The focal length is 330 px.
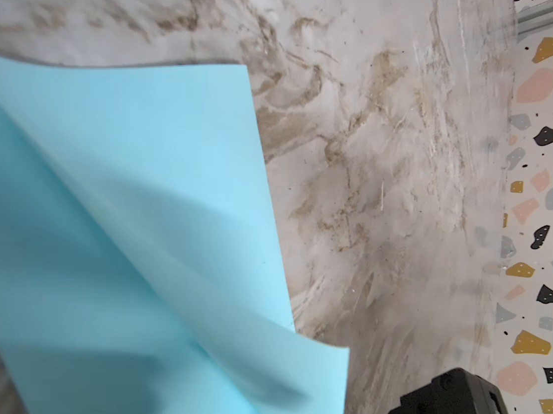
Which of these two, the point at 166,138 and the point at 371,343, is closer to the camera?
the point at 166,138

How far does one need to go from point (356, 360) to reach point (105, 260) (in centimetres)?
16.1

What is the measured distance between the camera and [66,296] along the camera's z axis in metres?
0.081

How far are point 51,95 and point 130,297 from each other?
52 millimetres

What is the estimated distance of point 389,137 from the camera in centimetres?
23.4

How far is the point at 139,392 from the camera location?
3.64 inches

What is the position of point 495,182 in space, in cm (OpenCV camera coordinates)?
(32.7, -3.0, 53.2)

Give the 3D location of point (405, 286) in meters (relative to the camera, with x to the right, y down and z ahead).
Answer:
(0.098, 0.059, 0.257)

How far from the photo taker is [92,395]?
83 millimetres

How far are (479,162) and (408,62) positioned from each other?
250mm

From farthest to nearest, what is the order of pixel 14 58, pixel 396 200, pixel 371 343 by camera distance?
pixel 396 200 → pixel 371 343 → pixel 14 58

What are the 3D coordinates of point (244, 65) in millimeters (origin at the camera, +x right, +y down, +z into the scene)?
(-12, -48, 133)

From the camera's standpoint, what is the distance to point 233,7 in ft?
0.428

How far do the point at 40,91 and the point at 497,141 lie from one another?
60.3 centimetres

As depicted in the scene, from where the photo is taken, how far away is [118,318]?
0.090 meters

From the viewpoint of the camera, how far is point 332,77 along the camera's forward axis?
0.593 ft

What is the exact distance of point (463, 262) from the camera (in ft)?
1.284

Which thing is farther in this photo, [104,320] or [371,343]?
[371,343]

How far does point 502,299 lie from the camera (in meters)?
0.632

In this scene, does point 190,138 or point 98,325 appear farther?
point 190,138

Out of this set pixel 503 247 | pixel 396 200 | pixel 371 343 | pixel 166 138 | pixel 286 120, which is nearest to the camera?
pixel 166 138

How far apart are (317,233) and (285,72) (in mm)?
70

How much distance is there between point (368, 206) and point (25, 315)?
0.181 m
